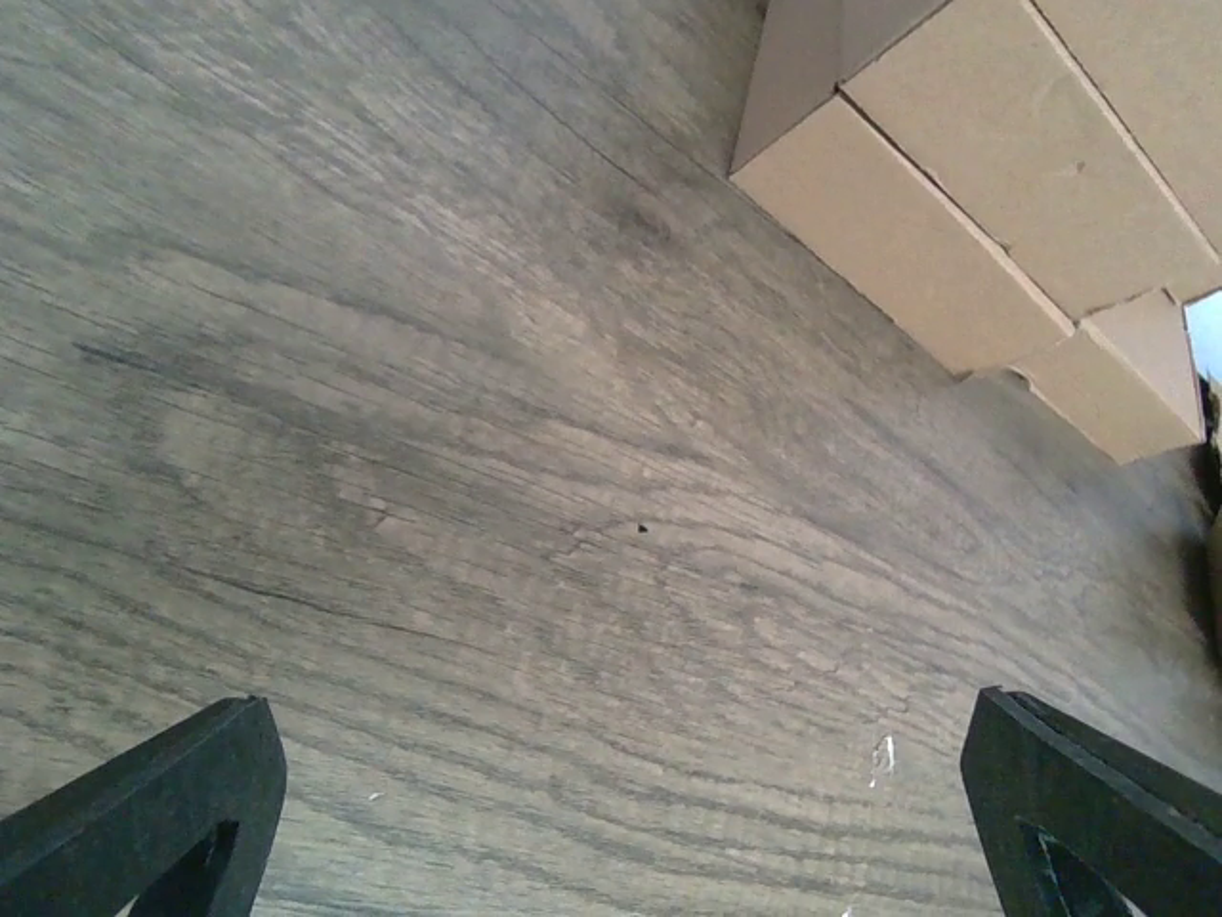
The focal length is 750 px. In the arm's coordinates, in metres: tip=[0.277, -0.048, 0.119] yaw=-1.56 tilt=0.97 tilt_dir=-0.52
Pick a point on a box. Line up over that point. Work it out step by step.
Box: at (940, 148)
Going straight down, the gripper lands at: (353, 741)
Error right in the picture: about 0.179 m
Error up in the picture: about 0.217 m
Picture right, in the arm's axes = (cos(yaw), sin(yaw)) = (cos(-1.56), sin(-1.56)) = (0.011, -1.000)
Picture up, in the arm's axes = (-sin(yaw), cos(yaw)) = (1.000, 0.011)
Move = error right * picture right + error up * picture up = 0.179 * (0.011, -1.000) + 0.217 * (1.000, 0.011) = (0.219, -0.177) m
Target = tip + move = (0.277, -0.048) + (0.219, -0.177) = (0.496, -0.225) m
Distance to move = sqrt(0.219^2 + (-0.177)^2) = 0.282 m
Lined up before the move (within 0.02 m)? 0.282 >= 0.02, so no
